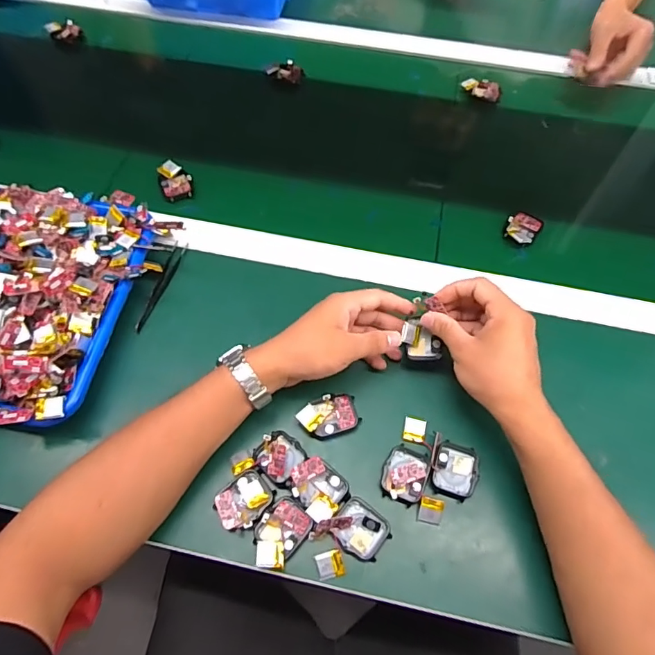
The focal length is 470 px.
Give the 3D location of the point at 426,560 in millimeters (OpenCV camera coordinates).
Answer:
(82, 191, 379)

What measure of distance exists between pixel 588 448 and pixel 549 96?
25.82 inches

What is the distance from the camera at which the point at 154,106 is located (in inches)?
49.83

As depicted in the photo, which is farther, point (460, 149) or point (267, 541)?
point (460, 149)

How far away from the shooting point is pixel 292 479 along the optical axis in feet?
1.278

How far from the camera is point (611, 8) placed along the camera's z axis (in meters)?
0.650

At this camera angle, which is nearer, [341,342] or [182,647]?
[341,342]

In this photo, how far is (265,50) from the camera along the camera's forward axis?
28.58 inches

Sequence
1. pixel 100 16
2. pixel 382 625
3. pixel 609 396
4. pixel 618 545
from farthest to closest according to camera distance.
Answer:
pixel 100 16
pixel 382 625
pixel 609 396
pixel 618 545

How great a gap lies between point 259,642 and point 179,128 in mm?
1238

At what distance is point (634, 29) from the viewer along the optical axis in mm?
619

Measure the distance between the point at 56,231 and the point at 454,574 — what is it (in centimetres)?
49.0

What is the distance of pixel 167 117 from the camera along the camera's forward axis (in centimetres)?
128.2

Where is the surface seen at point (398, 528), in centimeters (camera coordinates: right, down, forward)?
(6.0, 17.0, 39.0)

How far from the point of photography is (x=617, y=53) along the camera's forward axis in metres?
0.629

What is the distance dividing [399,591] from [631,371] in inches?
12.43

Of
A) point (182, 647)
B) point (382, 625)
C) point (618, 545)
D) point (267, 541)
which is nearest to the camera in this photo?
point (618, 545)

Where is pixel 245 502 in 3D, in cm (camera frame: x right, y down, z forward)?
(-6.9, 14.7, 38.9)

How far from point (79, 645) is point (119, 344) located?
2.611ft

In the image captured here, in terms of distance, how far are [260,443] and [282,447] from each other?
2.0 cm

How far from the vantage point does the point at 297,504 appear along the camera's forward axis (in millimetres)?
389

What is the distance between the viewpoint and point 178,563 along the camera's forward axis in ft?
2.060

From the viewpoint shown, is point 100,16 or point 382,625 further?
point 100,16
